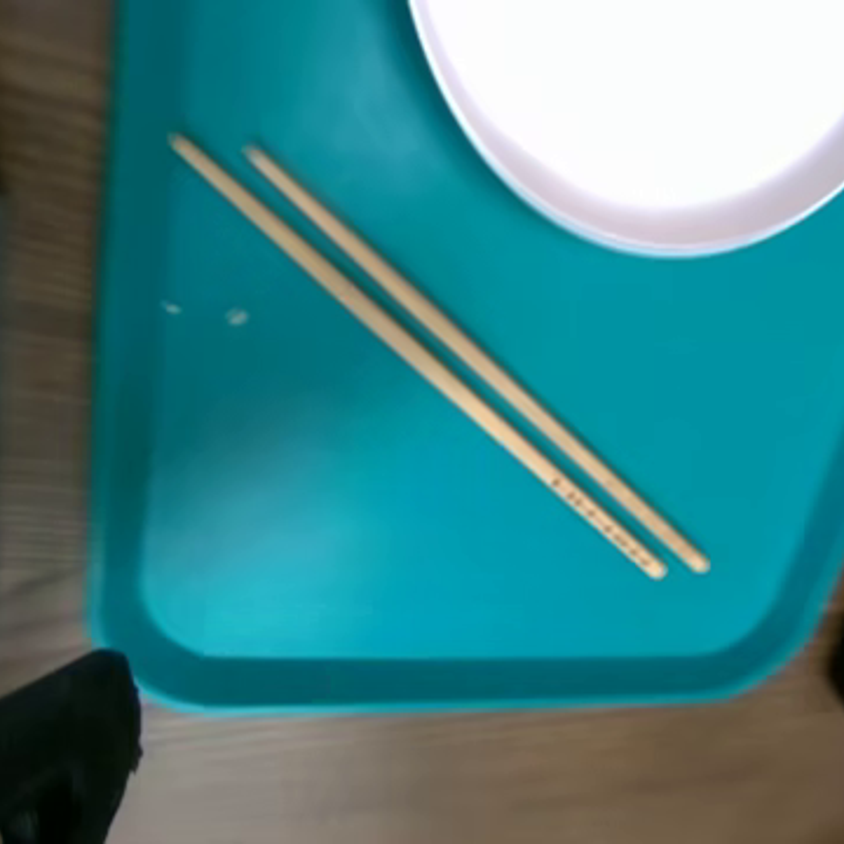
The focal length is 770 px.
[request] The chopsticks seen at x=425, y=359 left of the gripper? Return a boolean.
[reply] True
[request] What is the remaining forward travel for the fingers to reach the chopsticks seen at x=425, y=359 in cm?
[reply] 17.2
